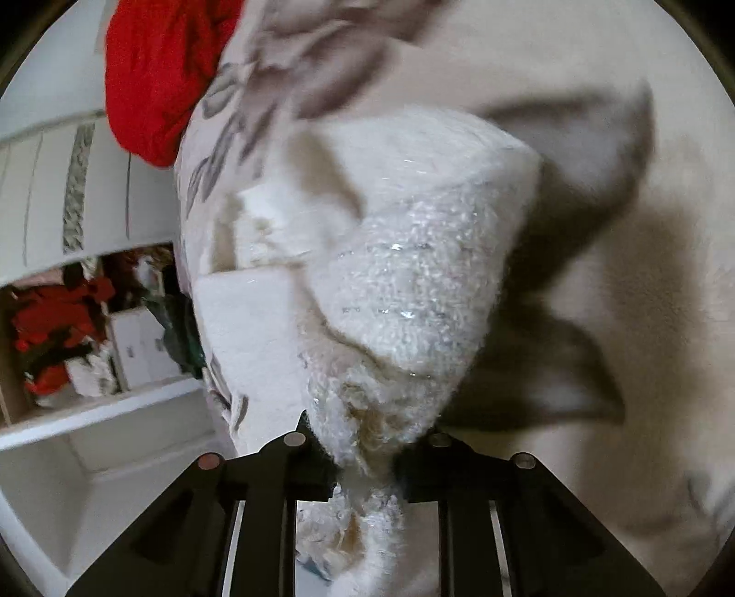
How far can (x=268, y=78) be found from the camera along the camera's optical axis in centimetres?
24.8

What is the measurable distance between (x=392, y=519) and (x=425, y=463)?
2.8 centimetres

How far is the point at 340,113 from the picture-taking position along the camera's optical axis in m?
0.179

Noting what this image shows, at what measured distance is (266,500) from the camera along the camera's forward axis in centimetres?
5.6

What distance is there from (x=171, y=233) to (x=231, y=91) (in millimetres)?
1233

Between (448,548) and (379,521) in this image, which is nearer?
(448,548)

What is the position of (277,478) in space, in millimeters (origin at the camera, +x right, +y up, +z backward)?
(-24, -45, -63)

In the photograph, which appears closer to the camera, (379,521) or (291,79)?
(379,521)

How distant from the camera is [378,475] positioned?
76 millimetres

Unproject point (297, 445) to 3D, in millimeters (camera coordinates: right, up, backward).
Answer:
(-21, -41, -78)

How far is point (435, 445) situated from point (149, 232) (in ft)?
5.436

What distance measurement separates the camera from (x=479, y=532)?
0.044 metres

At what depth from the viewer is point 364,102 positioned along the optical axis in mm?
160

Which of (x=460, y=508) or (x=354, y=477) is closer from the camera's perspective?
(x=460, y=508)

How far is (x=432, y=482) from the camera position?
64 millimetres

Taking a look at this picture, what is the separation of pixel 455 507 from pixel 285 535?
41 mm

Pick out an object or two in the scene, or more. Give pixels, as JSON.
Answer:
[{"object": "bedspread", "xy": [598, 320]}, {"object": "garment", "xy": [414, 276]}]

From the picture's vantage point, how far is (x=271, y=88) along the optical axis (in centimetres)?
24.5
